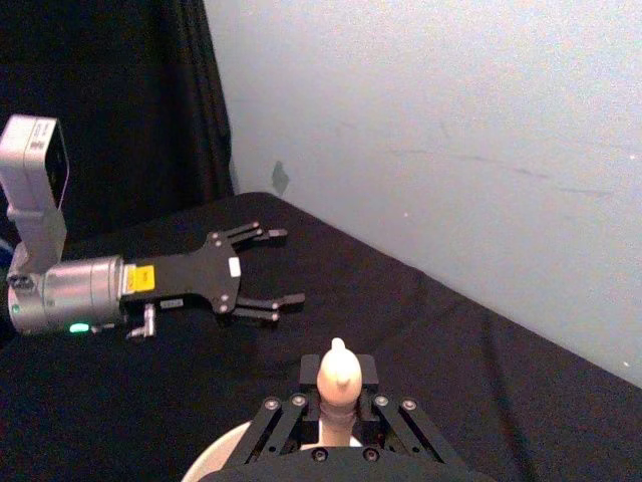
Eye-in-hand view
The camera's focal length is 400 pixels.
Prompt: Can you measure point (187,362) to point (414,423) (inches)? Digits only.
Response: 14.0

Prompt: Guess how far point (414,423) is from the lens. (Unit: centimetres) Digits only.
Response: 12.4

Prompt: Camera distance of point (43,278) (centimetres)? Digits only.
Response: 29.4

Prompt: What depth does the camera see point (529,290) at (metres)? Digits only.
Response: 0.437

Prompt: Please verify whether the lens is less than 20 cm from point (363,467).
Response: Yes

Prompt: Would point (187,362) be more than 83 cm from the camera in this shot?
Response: No

